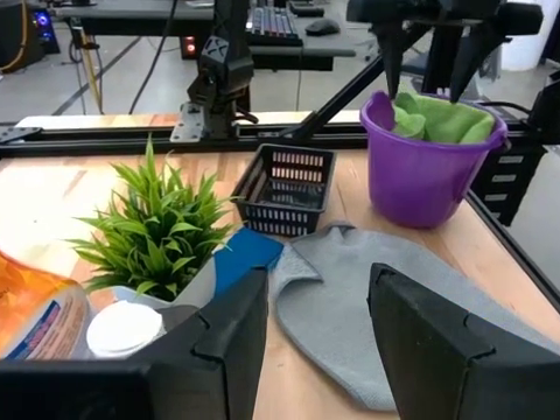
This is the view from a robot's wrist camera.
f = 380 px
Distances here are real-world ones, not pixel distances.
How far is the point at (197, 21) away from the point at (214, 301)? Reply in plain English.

I get 104.6 cm.

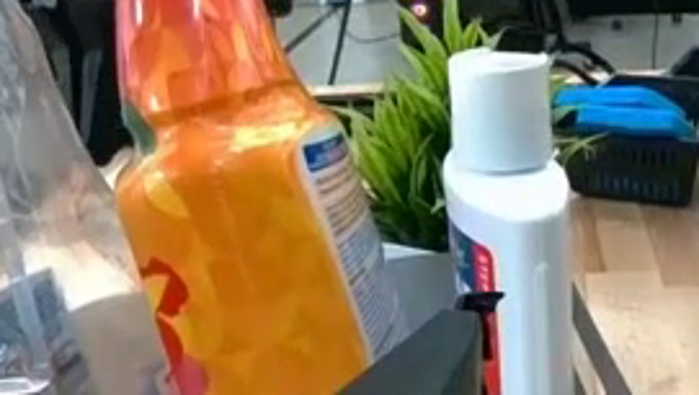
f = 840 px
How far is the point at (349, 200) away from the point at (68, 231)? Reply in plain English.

I get 7.6 cm.

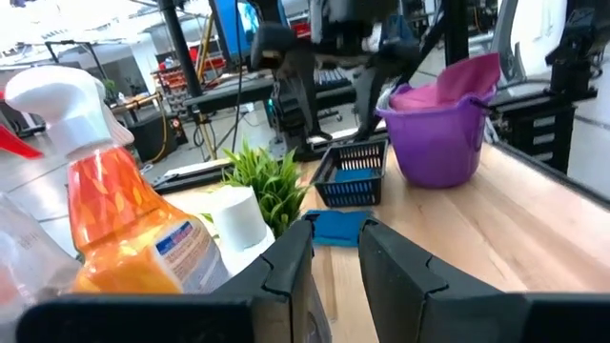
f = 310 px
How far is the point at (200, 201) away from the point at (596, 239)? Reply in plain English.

I get 61.0 cm.

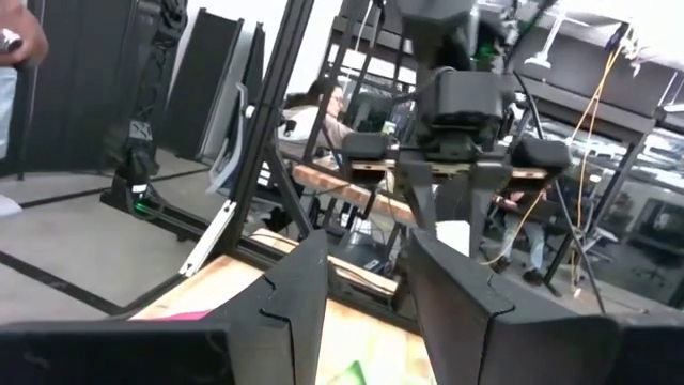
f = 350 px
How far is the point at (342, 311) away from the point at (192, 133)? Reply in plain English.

I get 369.3 cm.

